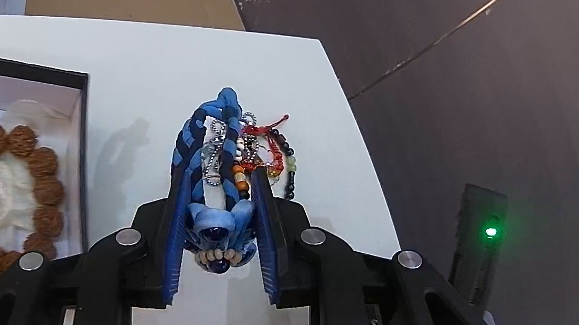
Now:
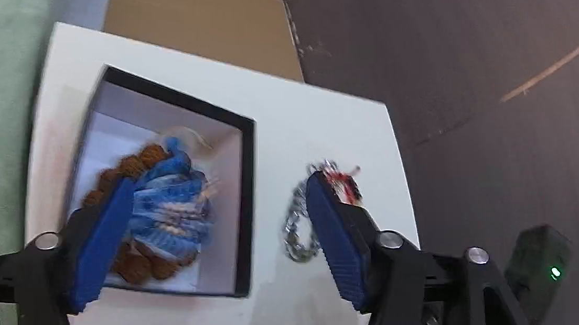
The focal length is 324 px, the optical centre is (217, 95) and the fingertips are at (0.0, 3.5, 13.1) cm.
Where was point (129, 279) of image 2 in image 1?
out of view
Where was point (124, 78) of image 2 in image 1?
out of view
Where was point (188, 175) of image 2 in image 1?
[30, 153]
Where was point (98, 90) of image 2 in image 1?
out of view
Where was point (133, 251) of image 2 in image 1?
out of view
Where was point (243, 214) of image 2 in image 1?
[79, 196]
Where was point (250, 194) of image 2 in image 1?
[83, 167]
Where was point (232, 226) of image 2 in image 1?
[76, 209]
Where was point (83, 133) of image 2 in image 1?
out of view
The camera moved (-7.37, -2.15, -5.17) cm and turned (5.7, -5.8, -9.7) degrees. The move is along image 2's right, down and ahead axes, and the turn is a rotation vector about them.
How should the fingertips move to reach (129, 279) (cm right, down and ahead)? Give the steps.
Match in image 1: out of view, so can't triangulate
Depth by eye ≈ 16.5 cm
Right of the camera ≈ -5.3 cm
Down from the camera ≈ 11.0 cm
Offset = (right, down, depth) - fingertips = (-5.3, 11.0, 16.5) - (0.0, 3.5, 13.1) = (-5.3, 7.5, 3.4) cm
Would closing now pinch that exact spot? no
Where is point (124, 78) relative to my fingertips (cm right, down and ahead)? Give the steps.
Match in image 1: out of view, so can't triangulate
Depth by eye ≈ 18.3 cm
Right of the camera ≈ -5.5 cm
Down from the camera ≈ -1.0 cm
Offset = (right, down, depth) - fingertips = (-5.5, -1.0, 18.3) - (0.0, 3.5, 13.1) = (-5.5, -4.5, 5.2) cm
Would closing now pinch that exact spot? no
